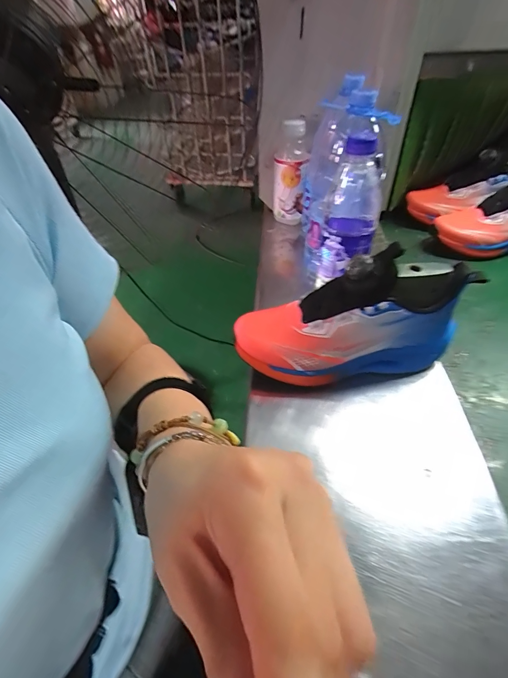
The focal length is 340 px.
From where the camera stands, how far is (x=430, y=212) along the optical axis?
2.333 feet

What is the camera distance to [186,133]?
2.107 meters

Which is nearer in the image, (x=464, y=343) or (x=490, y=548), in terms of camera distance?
(x=490, y=548)

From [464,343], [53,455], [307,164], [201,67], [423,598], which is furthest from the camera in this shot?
[201,67]

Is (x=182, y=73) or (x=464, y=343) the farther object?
(x=182, y=73)

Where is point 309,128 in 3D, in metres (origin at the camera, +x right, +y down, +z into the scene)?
(0.101, -0.383, 0.627)

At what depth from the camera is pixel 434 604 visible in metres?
0.260

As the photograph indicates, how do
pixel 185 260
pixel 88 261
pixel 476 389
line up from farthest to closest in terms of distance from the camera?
pixel 185 260 → pixel 476 389 → pixel 88 261

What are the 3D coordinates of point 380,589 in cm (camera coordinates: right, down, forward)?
(9.8, 19.4, 26.8)

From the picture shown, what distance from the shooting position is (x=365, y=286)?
359 millimetres

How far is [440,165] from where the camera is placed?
682 mm

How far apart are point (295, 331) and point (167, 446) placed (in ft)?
0.793

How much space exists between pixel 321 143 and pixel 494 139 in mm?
415

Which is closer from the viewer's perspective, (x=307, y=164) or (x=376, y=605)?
(x=376, y=605)

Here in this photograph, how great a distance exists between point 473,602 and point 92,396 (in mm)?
314

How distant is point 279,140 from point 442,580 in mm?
656

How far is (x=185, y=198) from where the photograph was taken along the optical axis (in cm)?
232.3

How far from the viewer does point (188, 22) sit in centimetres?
165.6

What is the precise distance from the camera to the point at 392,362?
0.408 meters

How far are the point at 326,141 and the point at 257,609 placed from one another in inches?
24.79

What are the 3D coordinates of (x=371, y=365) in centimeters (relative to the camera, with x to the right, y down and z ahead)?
(13.8, 3.1, 40.6)

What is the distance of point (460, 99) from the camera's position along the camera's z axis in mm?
614

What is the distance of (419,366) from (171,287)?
1832 millimetres
